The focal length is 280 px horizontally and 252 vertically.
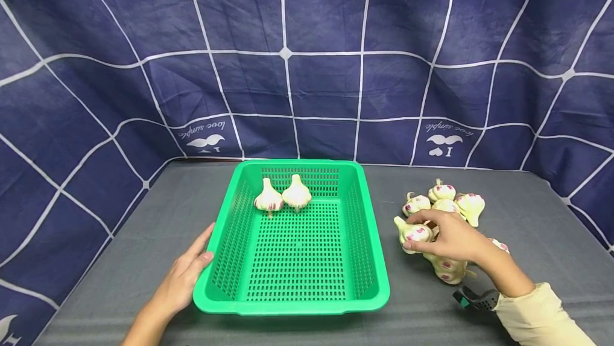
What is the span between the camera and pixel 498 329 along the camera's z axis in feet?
1.351

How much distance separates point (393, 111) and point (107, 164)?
2.001ft

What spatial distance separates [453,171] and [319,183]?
0.394 metres

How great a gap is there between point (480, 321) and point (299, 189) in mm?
409

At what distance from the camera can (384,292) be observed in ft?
1.187

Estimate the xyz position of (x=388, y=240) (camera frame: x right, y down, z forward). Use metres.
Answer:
(0.170, 0.156, 0.563)

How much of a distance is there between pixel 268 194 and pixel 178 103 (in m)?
0.293

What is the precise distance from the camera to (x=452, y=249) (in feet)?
1.281

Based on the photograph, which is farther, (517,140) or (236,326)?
(517,140)

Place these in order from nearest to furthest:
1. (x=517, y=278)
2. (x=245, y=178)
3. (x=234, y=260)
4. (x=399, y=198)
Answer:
(x=517, y=278) → (x=234, y=260) → (x=245, y=178) → (x=399, y=198)

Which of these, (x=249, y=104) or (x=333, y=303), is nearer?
(x=333, y=303)

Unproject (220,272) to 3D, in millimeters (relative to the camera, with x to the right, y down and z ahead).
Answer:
(-132, 169, 421)

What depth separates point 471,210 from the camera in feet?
1.872

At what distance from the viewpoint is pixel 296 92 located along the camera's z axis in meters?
0.613

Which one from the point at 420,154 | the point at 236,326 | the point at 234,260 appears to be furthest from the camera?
the point at 420,154

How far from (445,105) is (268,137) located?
43.1cm

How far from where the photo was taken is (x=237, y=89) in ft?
2.088

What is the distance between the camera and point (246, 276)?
488 millimetres

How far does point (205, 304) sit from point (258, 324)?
0.388ft

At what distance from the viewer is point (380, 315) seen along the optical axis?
1.415 ft

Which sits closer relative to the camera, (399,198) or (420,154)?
(399,198)

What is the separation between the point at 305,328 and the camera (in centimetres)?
42.0

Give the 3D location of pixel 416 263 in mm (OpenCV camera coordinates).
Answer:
(215, 196, 519)
